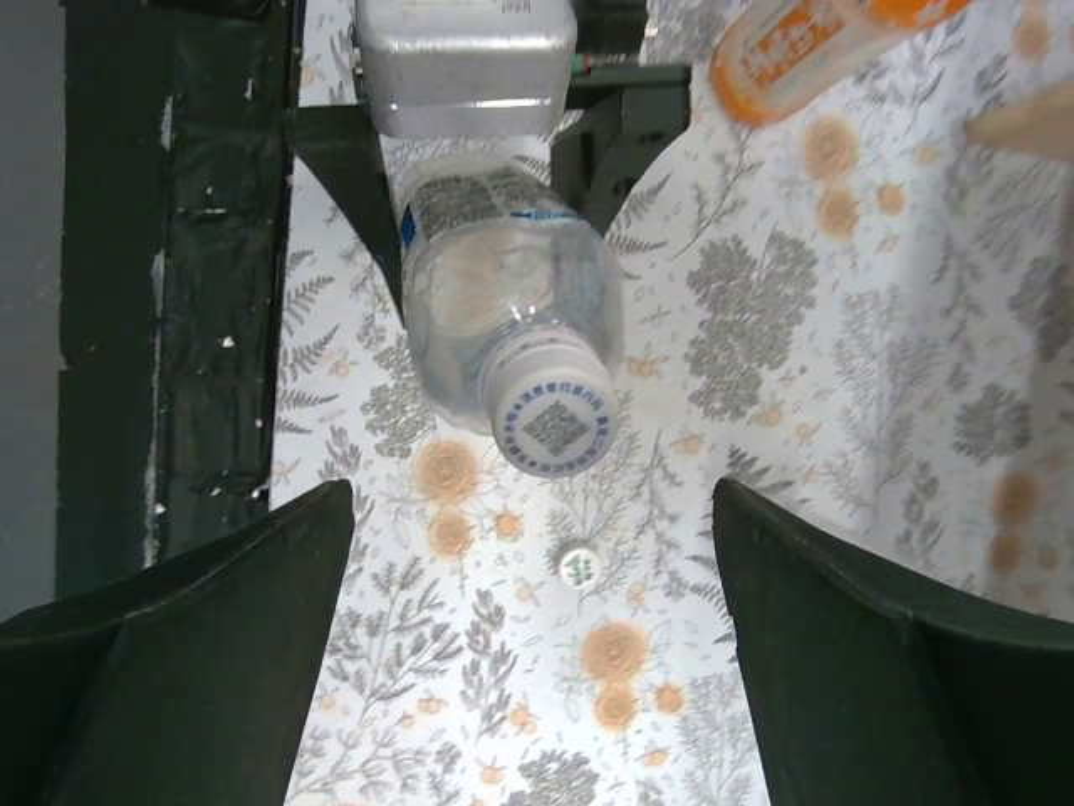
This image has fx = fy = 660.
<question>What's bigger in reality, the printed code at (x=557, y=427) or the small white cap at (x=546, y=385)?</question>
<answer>small white cap</answer>
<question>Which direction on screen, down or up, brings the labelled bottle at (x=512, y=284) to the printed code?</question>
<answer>down</answer>
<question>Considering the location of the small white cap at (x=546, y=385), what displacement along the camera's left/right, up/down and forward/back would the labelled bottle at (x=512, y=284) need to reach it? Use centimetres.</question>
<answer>0.9 to the right / 2.9 down / 3.5 back</answer>
